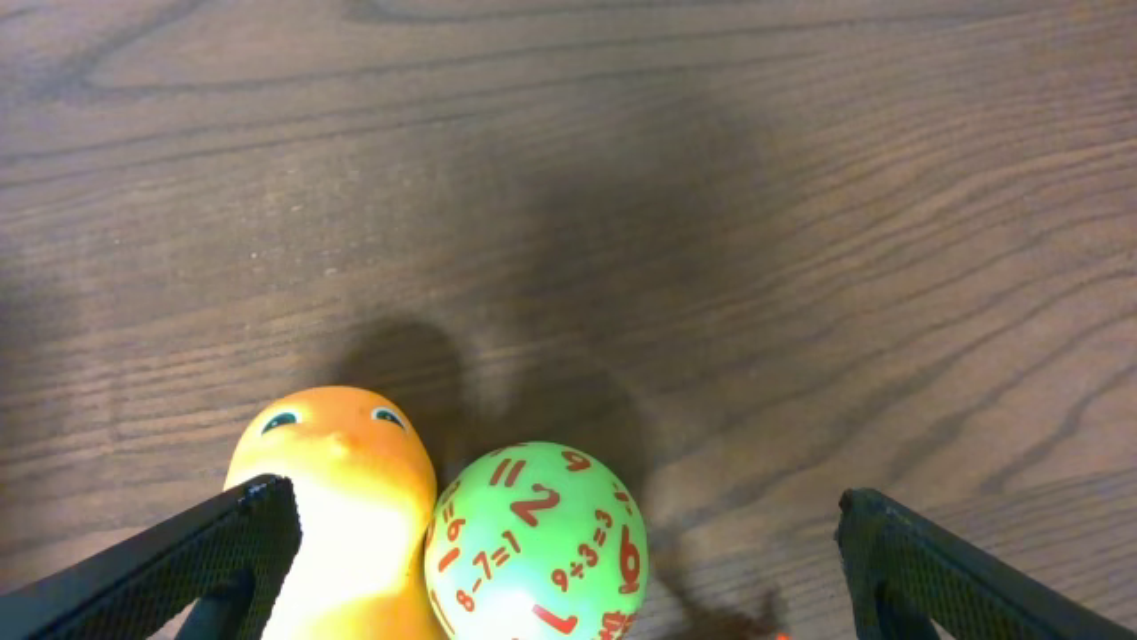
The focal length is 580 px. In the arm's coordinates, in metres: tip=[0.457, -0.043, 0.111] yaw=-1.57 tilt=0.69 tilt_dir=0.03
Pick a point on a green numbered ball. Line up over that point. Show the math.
Green numbered ball: pixel (535, 560)
Spot straight below the gripper: (568, 508)
Gap right in the image ≈ -0.008 m
Gap up in the image ≈ -0.012 m
Image right, in the arm's axes = (cos(yaw), sin(yaw)) = (cos(-1.57), sin(-1.57)) = (0.001, -1.000)
Image up, in the arm's axes = (-sin(yaw), cos(yaw)) = (1.000, 0.001)
Move = gap right × image right + gap up × image up = -0.008 × (0.001, -1.000) + (-0.012) × (1.000, 0.001) = (-0.012, 0.008) m
Target = tip + move = (0.457, -0.043) + (-0.012, 0.008) = (0.445, -0.035) m
Length of the move = √((-0.012)² + 0.008²) = 0.014 m
Lined up before the move (within 0.02 m)? 0.014 < 0.02, so yes
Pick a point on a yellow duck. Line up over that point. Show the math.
Yellow duck: pixel (333, 438)
Spot straight below the gripper: (568, 508)
Gap right in the image ≈ -0.064 m
Gap up in the image ≈ 0.017 m
Image right, in the arm's axes = (cos(yaw), sin(yaw)) = (cos(-1.57), sin(-1.57)) = (0.001, -1.000)
Image up, in the arm's axes = (-sin(yaw), cos(yaw)) = (1.000, 0.001)
Move = gap right × image right + gap up × image up = -0.064 × (0.001, -1.000) + 0.017 × (1.000, 0.001) = (0.017, 0.064) m
Target = tip + move = (0.457, -0.043) + (0.017, 0.064) = (0.474, 0.021) m
Length of the move = √(0.017² + 0.064²) = 0.066 m
Lined up before the move (within 0.02 m)? 0.066 ≥ 0.02, so no
